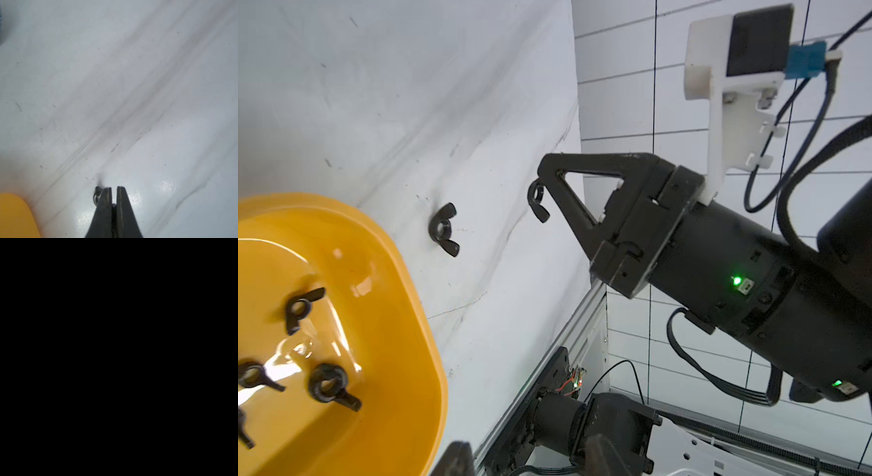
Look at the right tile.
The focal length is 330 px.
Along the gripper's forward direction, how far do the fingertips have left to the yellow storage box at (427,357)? 7.7cm
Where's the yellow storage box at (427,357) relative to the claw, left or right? Left
